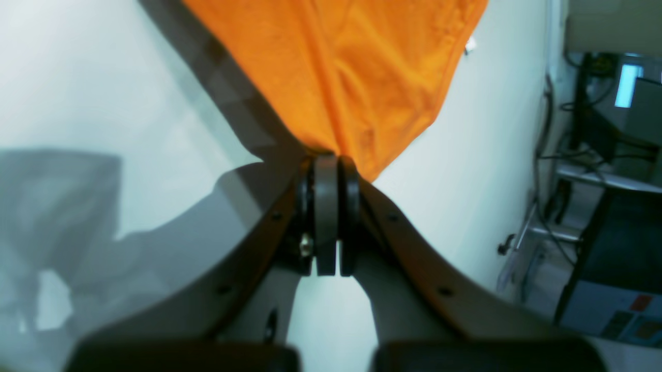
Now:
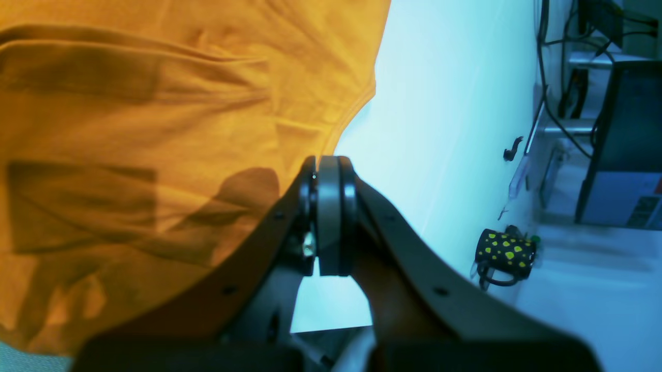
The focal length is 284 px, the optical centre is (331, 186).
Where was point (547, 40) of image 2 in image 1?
[544, 155]
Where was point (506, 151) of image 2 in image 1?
[500, 245]
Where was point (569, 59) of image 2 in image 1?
[558, 170]
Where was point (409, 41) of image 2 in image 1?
[443, 152]
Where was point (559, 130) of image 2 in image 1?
[546, 232]
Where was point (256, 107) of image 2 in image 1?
hidden
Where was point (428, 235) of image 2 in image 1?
hidden
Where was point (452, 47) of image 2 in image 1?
[472, 157]
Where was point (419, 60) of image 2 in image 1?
[448, 168]
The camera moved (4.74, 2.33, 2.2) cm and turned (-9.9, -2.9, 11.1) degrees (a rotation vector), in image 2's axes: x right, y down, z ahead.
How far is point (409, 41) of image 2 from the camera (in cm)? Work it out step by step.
Match in image 1: (443, 152)
Lens distortion: small
Without the rotation = (443, 152) rotated by (9.9, 2.9, -11.1) degrees = (451, 75)
Shift in x = 451 - 409 = 42 px
Pixels from centre = 451 - 331 = 120 px
Depth = (focal length × move right - pixels from centre × move ahead) / shift = (284 × 4.74 - 120 × 2.2) / 42 = (1346.16 - 264) / 42 = 1082.16 / 42 = 25.8 cm
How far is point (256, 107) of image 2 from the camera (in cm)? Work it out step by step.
Match in image 1: hidden, so can't triangulate
Depth by eye ≈ 15.6 cm
